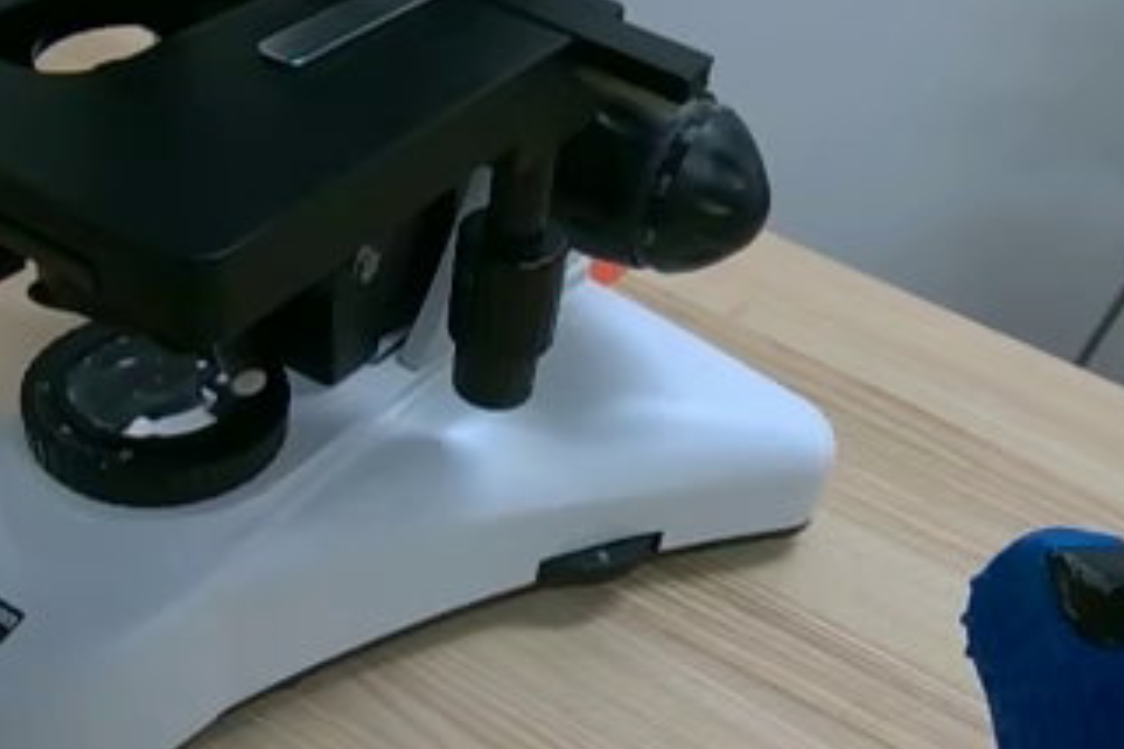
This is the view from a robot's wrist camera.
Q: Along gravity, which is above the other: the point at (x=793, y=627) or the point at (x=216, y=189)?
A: point at (x=216, y=189)
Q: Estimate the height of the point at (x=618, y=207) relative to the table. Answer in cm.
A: 12.4
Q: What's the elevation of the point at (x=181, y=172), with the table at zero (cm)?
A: 18.6
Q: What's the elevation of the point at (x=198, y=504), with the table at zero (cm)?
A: 7.3
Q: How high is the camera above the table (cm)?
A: 30.9
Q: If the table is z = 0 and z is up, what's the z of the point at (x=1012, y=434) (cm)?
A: 0.0
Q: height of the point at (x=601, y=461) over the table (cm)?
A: 4.8
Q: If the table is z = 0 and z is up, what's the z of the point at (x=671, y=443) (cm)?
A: 4.7
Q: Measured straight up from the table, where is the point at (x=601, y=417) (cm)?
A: 5.2
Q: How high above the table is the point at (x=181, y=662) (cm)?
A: 4.5
